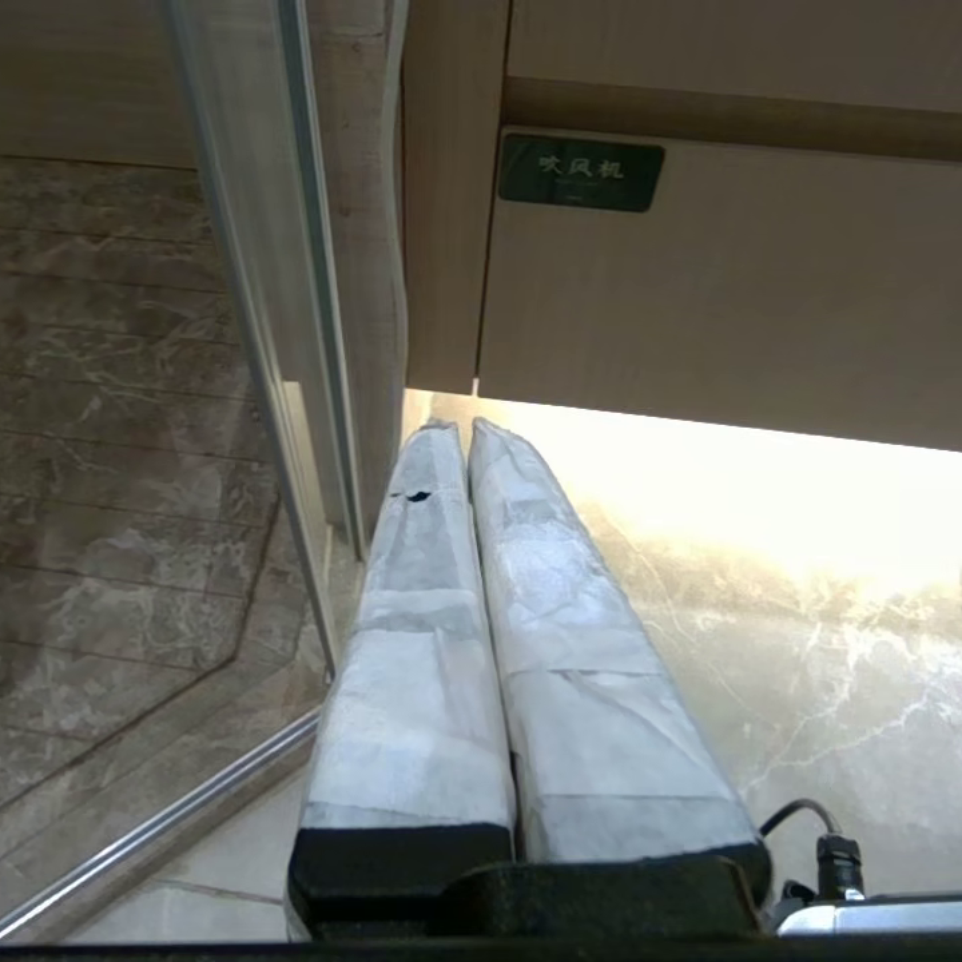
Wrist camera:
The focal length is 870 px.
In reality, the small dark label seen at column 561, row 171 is 4.1 centimetres wide.
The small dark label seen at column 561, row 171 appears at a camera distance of 51.8 centimetres.
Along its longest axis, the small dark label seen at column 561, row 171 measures 9.2 centimetres.
